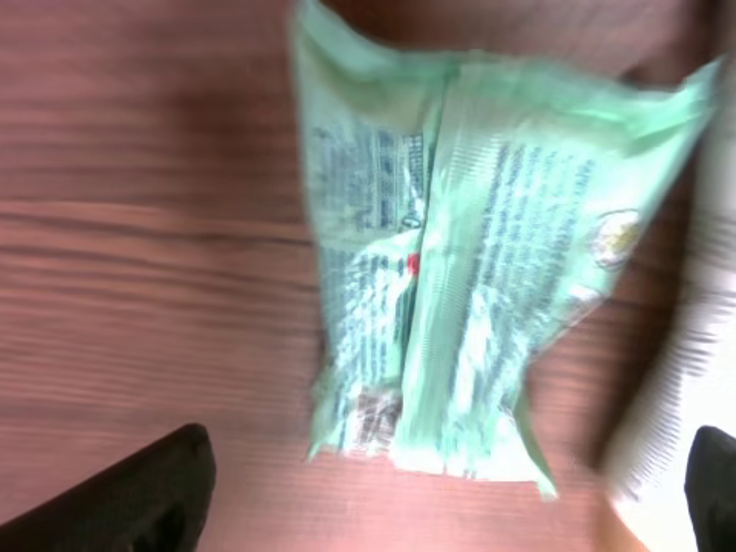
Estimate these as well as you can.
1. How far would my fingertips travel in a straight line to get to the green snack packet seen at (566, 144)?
6.3 cm
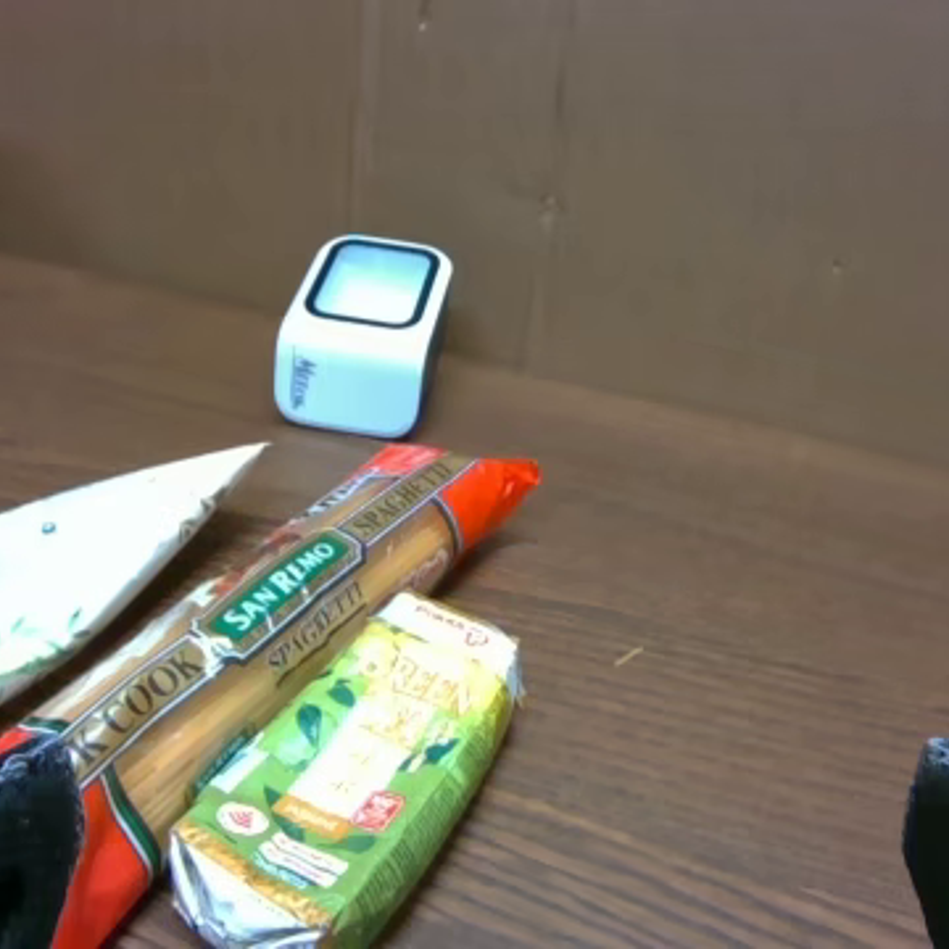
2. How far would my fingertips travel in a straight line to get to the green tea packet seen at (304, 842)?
17.0 cm
